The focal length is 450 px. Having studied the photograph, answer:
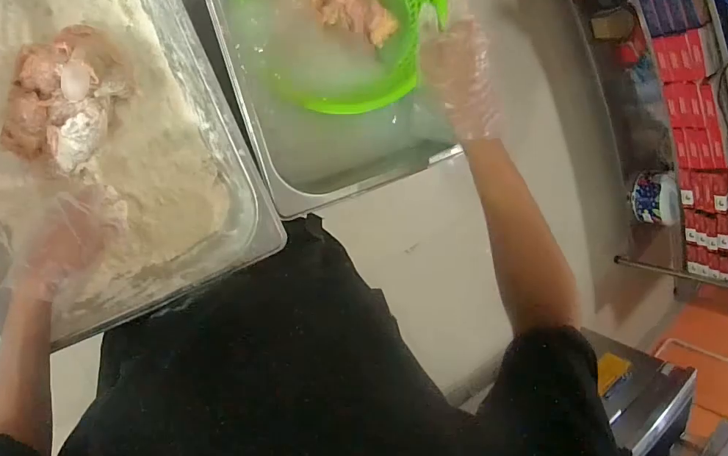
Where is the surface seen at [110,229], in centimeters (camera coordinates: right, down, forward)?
(-25.4, 0.8, 40.5)

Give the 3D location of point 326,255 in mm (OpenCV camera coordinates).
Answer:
(-38, 28, 465)

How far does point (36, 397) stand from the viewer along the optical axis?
0.304m

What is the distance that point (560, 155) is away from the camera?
1.997 meters

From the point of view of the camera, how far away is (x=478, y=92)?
39.7 centimetres

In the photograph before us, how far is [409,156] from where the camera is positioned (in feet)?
1.649

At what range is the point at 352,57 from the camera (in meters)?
0.482

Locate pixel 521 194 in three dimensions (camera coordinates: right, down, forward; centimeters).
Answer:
(15.1, -2.7, 40.9)

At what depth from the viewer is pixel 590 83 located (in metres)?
1.740

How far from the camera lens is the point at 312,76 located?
0.461 m

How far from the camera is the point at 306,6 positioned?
1.461 ft

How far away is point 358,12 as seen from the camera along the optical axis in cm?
47.2
